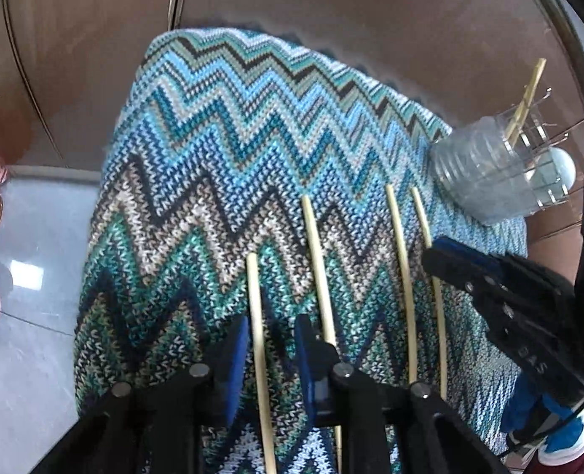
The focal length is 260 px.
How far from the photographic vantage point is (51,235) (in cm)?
44.0

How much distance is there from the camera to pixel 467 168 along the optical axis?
204 mm

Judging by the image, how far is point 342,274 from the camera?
158 mm

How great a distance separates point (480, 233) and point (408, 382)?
214 millimetres

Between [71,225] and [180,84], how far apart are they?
0.579m

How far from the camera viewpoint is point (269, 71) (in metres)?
0.191

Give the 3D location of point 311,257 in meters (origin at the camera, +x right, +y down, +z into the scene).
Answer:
(0.011, 0.012, 0.151)

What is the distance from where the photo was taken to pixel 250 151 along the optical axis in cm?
15.6

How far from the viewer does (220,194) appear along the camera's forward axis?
0.138 m

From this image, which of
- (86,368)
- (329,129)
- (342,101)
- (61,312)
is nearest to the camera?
(86,368)

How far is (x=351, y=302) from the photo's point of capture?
6.10 inches

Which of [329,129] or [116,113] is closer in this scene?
[329,129]

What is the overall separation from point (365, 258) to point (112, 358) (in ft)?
0.524

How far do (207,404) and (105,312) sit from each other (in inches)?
2.66

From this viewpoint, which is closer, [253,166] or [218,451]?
[218,451]

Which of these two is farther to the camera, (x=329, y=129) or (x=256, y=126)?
(x=329, y=129)

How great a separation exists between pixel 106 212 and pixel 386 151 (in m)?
0.219

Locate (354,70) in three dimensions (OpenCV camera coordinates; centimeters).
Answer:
(7.4, -19.0, 24.6)

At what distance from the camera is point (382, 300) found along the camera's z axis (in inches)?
6.53

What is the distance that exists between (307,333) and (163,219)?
85 mm

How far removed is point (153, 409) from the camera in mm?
55

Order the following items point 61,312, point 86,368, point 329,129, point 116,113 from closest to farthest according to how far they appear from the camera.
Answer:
point 86,368, point 329,129, point 116,113, point 61,312

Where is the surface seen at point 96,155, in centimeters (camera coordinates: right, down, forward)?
(-39.7, -17.7, 40.3)
